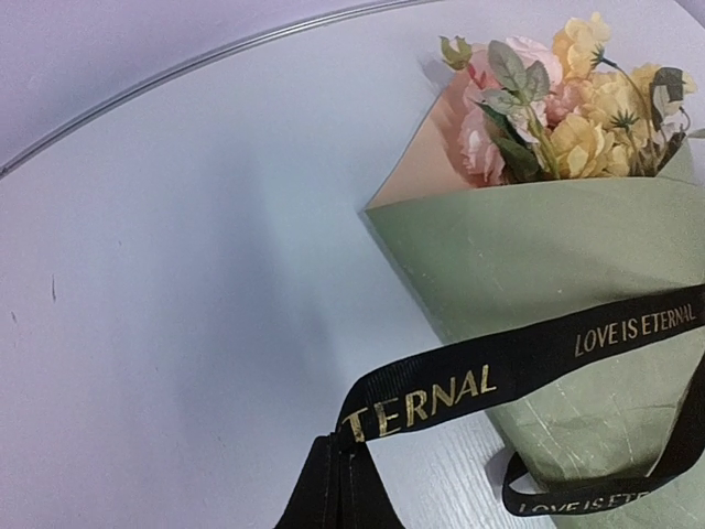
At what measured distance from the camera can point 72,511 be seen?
0.195 meters

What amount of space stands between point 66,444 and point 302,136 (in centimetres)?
31.6

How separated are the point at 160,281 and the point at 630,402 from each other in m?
0.319

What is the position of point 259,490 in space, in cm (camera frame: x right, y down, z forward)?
(-5.2, 14.6, 20.0)

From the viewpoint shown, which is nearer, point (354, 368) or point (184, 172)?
point (354, 368)

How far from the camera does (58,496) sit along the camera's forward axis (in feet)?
0.655

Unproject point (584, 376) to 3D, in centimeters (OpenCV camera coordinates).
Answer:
(13.1, 6.4, 16.8)

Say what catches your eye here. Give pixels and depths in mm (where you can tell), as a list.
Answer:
- bouquet [595, 243]: 178 mm
- paper [496, 254]: 193 mm
- ribbon [441, 397]
- flowers [573, 121]: 217 mm

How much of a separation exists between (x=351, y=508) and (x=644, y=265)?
0.210 meters

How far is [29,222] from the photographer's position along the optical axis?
0.966 ft

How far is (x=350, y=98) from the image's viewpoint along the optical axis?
0.978 feet

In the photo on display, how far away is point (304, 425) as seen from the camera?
0.213 m

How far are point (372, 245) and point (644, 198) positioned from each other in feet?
0.600

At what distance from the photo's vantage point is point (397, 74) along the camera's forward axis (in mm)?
305

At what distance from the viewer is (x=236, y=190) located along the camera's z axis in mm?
276

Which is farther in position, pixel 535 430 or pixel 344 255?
pixel 344 255

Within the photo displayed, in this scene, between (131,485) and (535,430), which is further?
(131,485)

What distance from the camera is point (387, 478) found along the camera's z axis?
19.7cm
